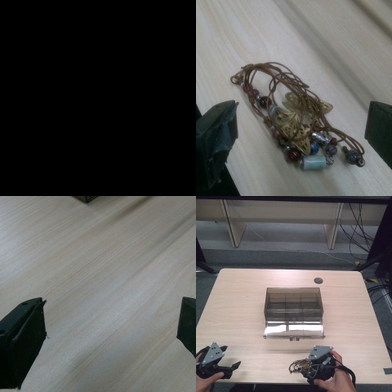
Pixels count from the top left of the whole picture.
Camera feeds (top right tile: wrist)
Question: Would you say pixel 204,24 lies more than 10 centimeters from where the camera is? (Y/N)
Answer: Y.

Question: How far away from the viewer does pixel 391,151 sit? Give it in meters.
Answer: ~0.080 meters.

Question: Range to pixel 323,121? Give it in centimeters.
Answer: ~13.6 centimeters.

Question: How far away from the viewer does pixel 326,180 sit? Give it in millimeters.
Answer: ~125 millimeters.

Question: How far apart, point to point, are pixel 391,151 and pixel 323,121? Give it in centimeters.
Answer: ~6.1 centimeters.

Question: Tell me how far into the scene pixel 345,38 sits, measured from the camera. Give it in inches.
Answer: ~6.6 inches.

